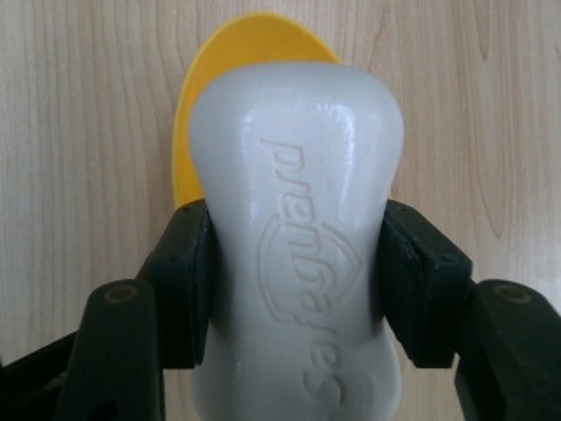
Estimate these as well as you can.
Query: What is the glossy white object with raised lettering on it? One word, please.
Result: Soap
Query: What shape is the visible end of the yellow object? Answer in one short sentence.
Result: Its visible end is rounded, like part of an oval.
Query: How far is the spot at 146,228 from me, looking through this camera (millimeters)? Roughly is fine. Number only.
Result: 175
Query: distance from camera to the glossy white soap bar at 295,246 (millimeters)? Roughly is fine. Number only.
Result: 79
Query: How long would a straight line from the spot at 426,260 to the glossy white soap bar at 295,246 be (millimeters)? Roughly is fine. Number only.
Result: 25
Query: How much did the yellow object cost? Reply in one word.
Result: Unknown
